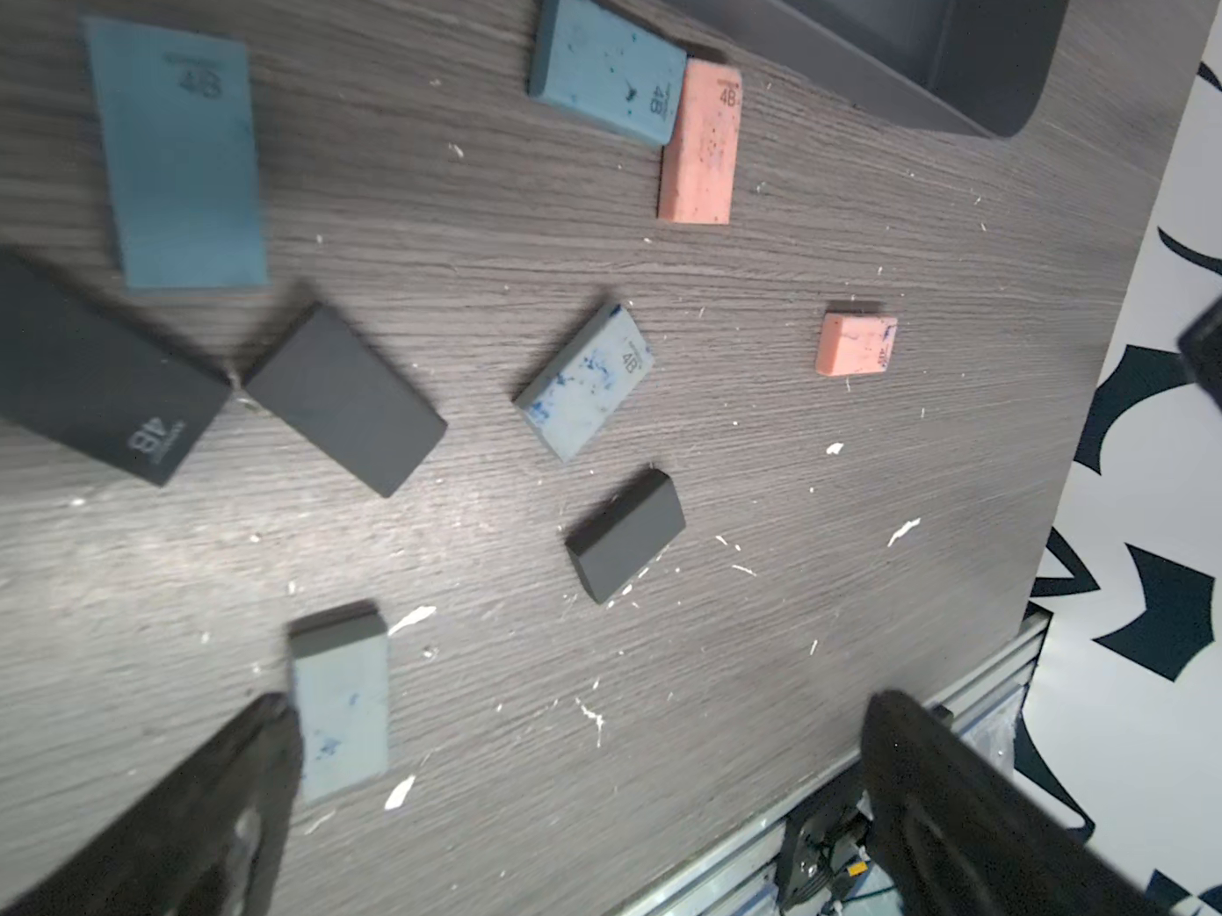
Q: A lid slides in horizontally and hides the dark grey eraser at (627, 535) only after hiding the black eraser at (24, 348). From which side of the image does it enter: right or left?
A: left
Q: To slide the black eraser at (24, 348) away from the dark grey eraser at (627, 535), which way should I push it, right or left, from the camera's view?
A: left
